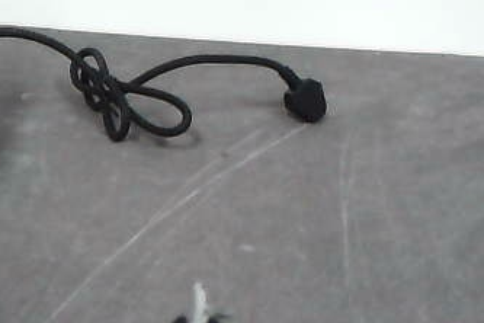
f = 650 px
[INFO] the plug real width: 31 millimetres
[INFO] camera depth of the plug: 548 millimetres
